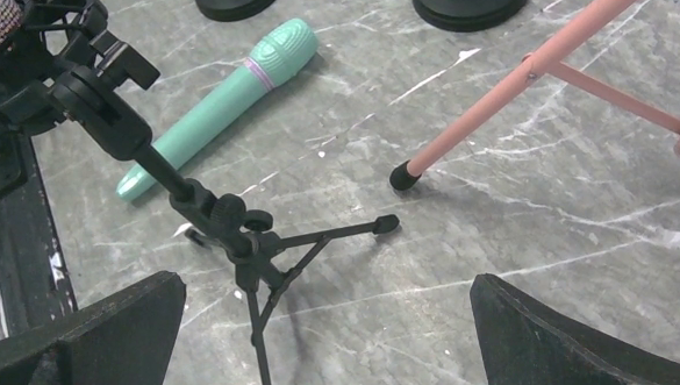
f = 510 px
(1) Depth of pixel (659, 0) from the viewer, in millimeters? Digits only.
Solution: 451
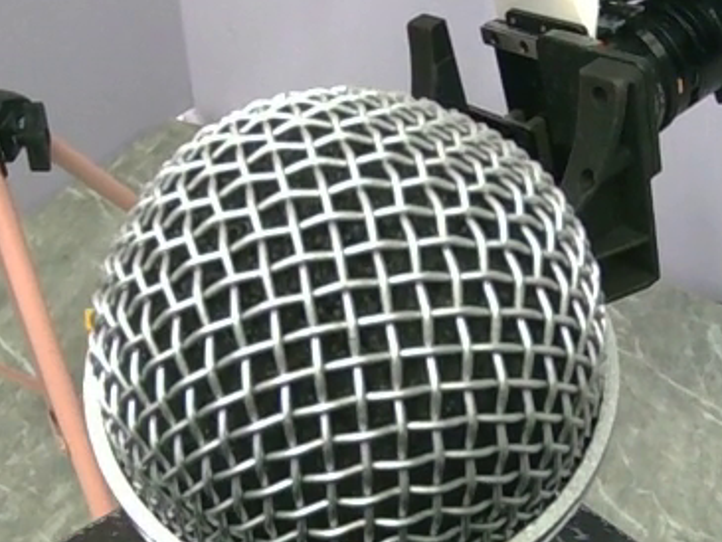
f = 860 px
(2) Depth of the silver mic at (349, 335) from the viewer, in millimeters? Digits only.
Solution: 72
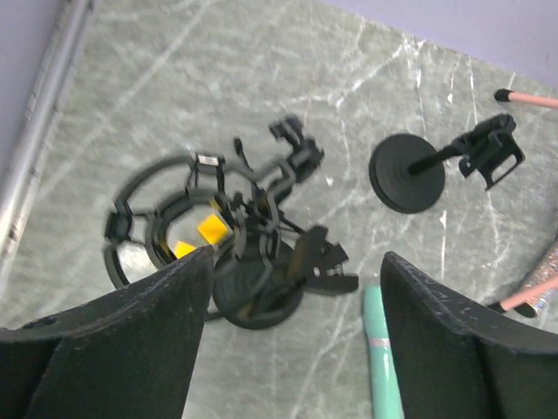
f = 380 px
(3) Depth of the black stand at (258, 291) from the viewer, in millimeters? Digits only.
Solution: 219
